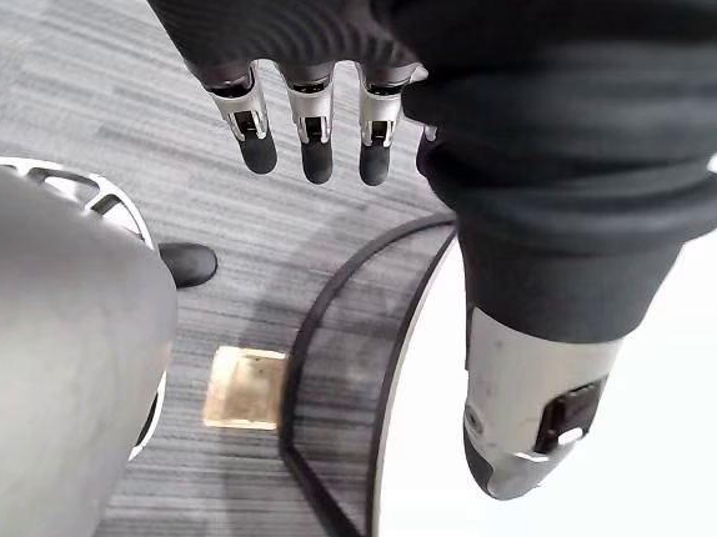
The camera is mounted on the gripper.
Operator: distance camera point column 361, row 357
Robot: Roughly 652 mm from the viewpoint.
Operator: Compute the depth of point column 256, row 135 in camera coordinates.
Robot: Looks like 153 mm.
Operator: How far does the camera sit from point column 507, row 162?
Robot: 55 mm from the camera.
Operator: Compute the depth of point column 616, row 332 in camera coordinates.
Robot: Point column 616, row 332 sits about 63 mm away.
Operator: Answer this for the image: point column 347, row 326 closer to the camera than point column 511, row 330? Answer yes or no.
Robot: No
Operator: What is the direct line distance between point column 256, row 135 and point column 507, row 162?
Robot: About 123 mm.
